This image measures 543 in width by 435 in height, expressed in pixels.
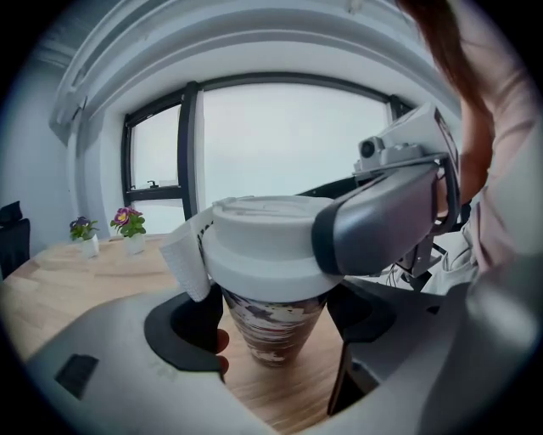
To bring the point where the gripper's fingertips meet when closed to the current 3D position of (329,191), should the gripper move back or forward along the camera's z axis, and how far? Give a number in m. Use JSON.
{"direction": "forward", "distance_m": 0.023}

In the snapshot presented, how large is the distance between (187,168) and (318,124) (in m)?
1.006

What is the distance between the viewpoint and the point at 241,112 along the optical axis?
78.2cm

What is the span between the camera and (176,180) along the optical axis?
918mm

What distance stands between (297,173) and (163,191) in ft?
3.740

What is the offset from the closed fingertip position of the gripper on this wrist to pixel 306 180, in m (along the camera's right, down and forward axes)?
(0.227, -0.310, 0.791)

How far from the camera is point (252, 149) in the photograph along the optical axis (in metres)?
0.855

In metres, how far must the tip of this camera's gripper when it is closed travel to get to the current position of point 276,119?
1.009

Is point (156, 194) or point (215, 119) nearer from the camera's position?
point (215, 119)

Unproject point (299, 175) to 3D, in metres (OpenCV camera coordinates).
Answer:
(0.178, -0.291, 0.893)

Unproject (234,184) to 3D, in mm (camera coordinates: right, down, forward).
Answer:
(-300, -233, 927)

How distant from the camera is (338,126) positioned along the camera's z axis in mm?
782

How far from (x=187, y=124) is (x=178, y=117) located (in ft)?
0.647

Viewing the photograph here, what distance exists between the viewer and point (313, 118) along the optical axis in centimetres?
77.8

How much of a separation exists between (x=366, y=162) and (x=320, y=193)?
2.27 inches

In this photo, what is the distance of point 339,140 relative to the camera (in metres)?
0.811

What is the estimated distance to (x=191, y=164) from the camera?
32.88 inches

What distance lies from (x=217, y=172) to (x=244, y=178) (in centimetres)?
22.5

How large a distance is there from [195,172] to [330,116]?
43.97 inches

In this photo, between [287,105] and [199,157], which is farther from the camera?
[199,157]

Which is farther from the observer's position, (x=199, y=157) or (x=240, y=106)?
(x=199, y=157)

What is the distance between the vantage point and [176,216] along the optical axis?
3.215 ft

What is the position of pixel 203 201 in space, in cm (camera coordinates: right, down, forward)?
(-58.5, -11.4, 97.0)

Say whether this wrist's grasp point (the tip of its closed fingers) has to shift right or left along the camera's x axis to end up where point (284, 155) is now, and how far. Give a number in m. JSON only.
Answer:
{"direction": "right", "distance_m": 0.064}

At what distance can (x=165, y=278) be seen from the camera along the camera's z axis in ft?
0.735
